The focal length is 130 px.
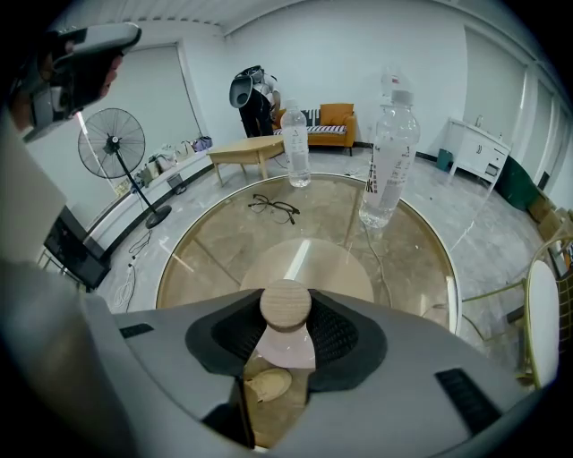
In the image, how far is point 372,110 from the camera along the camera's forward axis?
5.001 ft

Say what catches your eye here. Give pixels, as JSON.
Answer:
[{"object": "wooden-lidded container", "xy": [287, 343]}]

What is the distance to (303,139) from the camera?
0.299 m

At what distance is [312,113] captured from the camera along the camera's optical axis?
6.430 ft

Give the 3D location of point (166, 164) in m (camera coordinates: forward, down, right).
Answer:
(1.595, -0.945, -1.852)

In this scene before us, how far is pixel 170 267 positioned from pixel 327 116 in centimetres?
258.2

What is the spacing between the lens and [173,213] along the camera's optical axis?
1.402m

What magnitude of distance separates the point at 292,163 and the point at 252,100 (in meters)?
1.803

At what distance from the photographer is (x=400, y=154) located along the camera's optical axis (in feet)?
0.445

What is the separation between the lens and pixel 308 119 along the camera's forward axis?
80.81 inches

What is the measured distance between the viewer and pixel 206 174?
7.183 ft

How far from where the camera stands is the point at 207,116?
185.2 centimetres

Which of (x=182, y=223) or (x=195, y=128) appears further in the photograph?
(x=195, y=128)

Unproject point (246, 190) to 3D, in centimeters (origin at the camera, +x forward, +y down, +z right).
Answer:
(43.1, -11.3, -12.9)

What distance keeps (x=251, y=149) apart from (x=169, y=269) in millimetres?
904

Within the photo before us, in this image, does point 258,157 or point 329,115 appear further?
point 329,115

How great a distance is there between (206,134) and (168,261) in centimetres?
280.4
